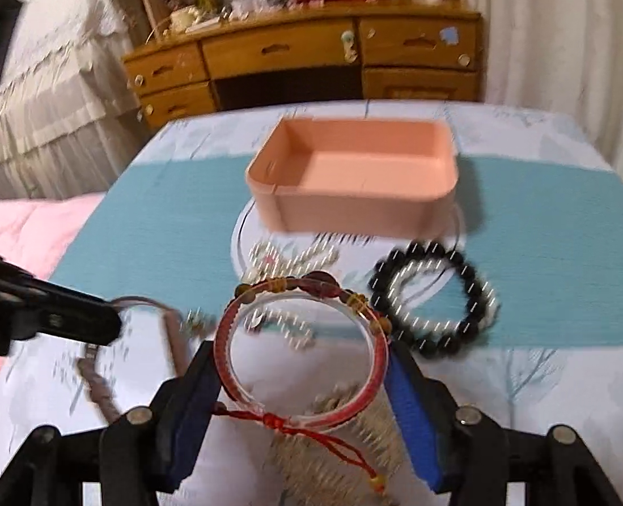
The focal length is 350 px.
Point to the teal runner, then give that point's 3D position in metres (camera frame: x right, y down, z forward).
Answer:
(556, 263), at (0.201, 0.008, 0.233)

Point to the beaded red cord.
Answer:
[335, 444]

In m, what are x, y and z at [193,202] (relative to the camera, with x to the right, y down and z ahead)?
(-0.127, -0.055, 0.358)

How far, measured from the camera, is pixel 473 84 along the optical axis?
841mm

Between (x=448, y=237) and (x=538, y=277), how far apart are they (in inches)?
3.24

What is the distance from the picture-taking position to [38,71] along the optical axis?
0.99 m

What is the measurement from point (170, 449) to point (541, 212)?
33.3 cm

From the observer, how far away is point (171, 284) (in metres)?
0.28

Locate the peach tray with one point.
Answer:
[352, 185]

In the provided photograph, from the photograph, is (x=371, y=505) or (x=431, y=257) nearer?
(x=371, y=505)

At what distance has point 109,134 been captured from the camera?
1.12 m

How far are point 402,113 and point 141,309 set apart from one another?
39.0 centimetres

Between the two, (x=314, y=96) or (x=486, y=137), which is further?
(x=314, y=96)

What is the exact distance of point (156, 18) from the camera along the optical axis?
3.512ft

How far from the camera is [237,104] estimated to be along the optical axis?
115.1cm

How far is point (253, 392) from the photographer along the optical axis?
8.16 inches

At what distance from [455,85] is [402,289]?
34.40 inches

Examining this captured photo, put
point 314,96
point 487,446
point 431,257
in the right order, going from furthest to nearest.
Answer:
point 314,96 > point 431,257 > point 487,446

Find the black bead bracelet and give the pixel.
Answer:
[431, 303]

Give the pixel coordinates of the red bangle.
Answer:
(302,365)

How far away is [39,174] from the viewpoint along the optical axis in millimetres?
1304

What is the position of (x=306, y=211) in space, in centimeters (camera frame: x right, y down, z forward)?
(-0.4, -3.3, 27.6)
